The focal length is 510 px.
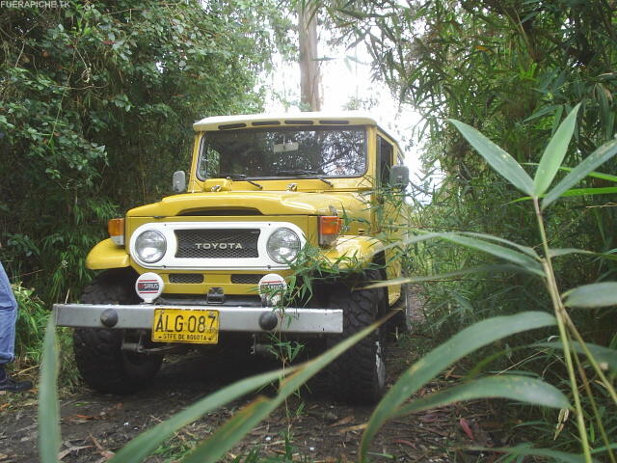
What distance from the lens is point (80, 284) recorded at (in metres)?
4.70

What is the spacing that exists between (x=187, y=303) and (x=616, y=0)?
2.40 meters

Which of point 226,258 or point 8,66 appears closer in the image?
point 226,258

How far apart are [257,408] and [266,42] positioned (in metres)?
8.16

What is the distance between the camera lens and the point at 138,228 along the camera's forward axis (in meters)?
2.90

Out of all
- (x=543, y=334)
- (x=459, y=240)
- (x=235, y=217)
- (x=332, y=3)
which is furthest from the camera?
(x=332, y=3)

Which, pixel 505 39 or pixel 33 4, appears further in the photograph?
pixel 33 4

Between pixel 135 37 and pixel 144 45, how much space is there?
0.12m

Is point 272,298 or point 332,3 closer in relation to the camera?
point 272,298

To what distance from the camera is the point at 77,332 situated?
2.85 meters

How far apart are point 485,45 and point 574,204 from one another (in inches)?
34.5

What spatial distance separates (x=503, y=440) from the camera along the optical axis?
221 cm

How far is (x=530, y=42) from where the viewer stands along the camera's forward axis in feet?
7.11

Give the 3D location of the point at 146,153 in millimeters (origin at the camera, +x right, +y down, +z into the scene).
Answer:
(-1743, -833, 5438)

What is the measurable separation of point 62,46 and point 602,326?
13.9 feet

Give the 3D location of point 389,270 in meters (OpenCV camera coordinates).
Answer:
(0.54, 0.26, 3.38)

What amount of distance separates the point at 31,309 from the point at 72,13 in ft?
7.98

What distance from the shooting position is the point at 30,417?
2836 millimetres

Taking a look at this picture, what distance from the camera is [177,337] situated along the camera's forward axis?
255cm

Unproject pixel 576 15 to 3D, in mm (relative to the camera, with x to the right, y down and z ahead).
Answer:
(962, -774, 1821)

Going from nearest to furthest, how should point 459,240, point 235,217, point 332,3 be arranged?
point 459,240 → point 235,217 → point 332,3

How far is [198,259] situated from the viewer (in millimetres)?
2811

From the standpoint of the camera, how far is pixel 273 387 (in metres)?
2.85
